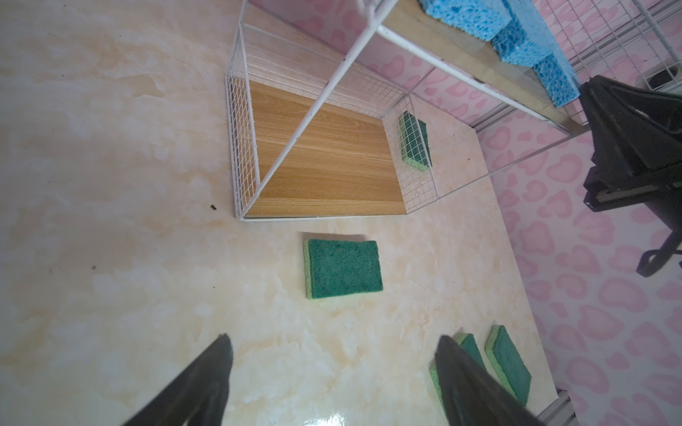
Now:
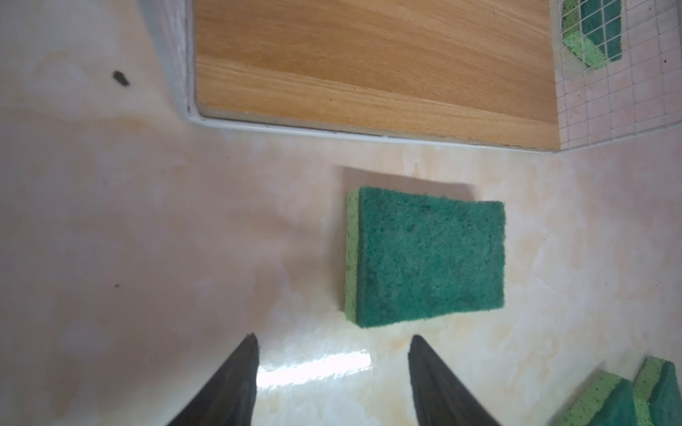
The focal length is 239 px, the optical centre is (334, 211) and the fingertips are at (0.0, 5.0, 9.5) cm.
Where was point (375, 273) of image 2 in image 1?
[318, 274]
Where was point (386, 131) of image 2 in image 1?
[318, 215]
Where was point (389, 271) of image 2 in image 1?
[324, 273]
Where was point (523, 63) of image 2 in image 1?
[379, 176]
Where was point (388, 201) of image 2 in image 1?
[321, 244]
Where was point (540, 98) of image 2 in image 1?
[391, 190]
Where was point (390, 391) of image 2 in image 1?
[334, 339]
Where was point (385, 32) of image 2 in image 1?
[313, 175]
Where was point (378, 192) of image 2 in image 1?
[316, 240]
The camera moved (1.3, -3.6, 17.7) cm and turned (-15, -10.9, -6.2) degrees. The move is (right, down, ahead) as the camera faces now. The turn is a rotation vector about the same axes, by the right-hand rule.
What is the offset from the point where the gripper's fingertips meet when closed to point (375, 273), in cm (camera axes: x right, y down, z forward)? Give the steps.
In image 1: (318, 274)
Lens distortion: small
Corrected for the turn = (318, 274) rotated by (15, 10.9, 6.2) degrees = (360, 210)
Shift in y = 210 - 273 = -63 px
Pixels from centre = 210 - 211 = -1 px
Depth = (focal length × move down - pixels from centre × move ahead) / shift = (239 × (-3.6) - (-1) × 17.7) / (-63) = (-860.4 - (-17.7)) / (-63) = -842.7 / (-63) = 13.4 cm
Right of the camera ≈ 2.3 cm
Down from the camera ≈ 3.2 cm
From the fingertips = (right, down, depth) - fingertips = (2.3, 3.2, 13.4) - (0.0, 5.0, 9.5) = (2.3, -1.8, 3.9) cm
Between the fingers? no
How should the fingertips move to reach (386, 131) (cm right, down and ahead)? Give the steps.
In image 1: (318, 215)
Lens distortion: small, but non-square pixels can throw off triangulation
Depth by eye ≈ 14.6 cm
Right of the camera ≈ 3.2 cm
Down from the camera ≈ -4.6 cm
From the fingertips = (right, down, depth) - fingertips = (3.2, -4.6, 14.6) - (0.0, 5.0, 9.5) = (3.2, -9.6, 5.1) cm
Between the fingers? no
